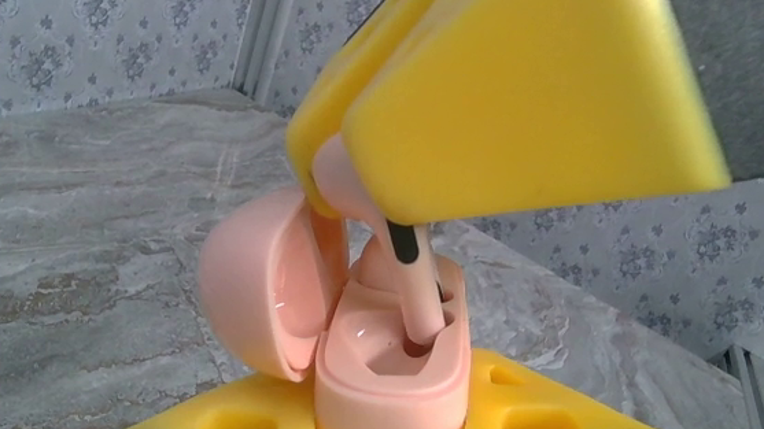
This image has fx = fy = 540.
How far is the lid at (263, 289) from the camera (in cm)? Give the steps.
Physical span ~ 2.2 cm
Opposite edges: (236, 356), (302, 193)
Span in the image = sqrt((302 - 236)**2 + (356 - 193)**2) = 176 px
Distance from the camera = focal length * physical span / span in the image = 540 * 2.2 / 176 = 6.8 cm
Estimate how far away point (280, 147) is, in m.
0.649
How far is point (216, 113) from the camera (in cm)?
67.1
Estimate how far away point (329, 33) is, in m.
0.752
